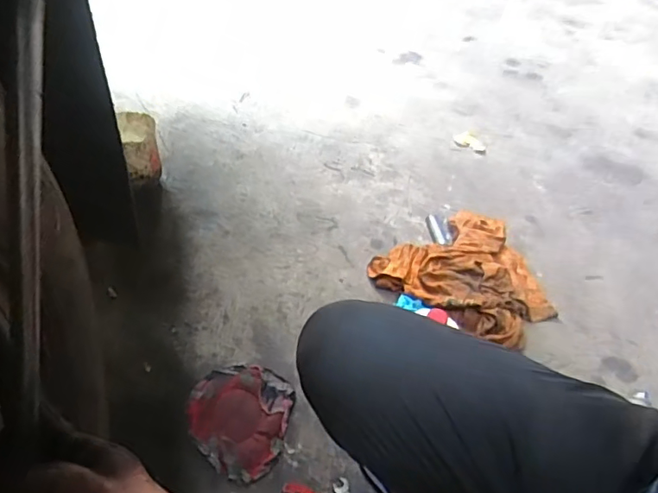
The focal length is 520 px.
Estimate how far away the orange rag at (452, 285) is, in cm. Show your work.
Edge pixels: (398, 244), (551, 319)
Physical size ≈ 35.1 cm
Size in pixels = √((551 − 398)² + (319 − 244)²) = 170 px
Distance = focal length × physical size ÷ size in pixels = 520 × 35.1 ÷ 170 = 107.4 cm
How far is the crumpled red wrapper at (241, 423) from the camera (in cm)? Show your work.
Edge pixels: (242, 364), (242, 484)
Physical size ≈ 19.2 cm
Size in pixels = 484 − 364 = 120 px
Distance = focal length × physical size ÷ size in pixels = 520 × 19.2 ÷ 120 = 83.2 cm
